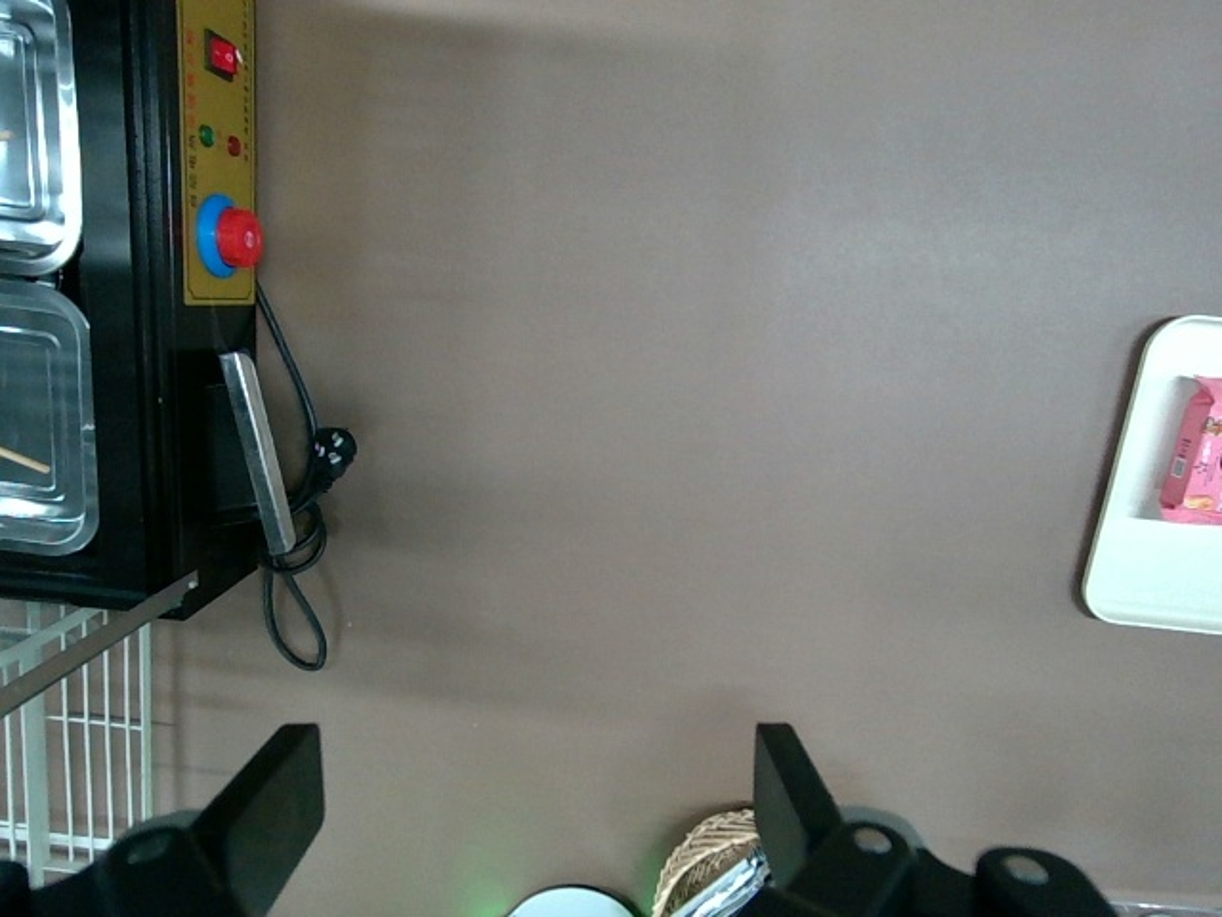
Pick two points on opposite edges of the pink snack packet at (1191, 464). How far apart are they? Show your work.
Real size ≈ 9.9 cm
Edges: (1191, 398), (1191, 522)
Size in the image = 522 - 398 = 124 px
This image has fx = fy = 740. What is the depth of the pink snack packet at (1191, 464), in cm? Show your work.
Depth = focal length · real size / size in the image = 740 · 9.9 / 124 = 59.1 cm
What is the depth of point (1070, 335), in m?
0.58
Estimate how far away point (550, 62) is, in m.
0.56
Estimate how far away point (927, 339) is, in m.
0.59
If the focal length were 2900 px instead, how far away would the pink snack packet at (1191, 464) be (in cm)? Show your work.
Depth = focal length · real size / size in the image = 2900 · 9.9 / 124 = 231.5 cm
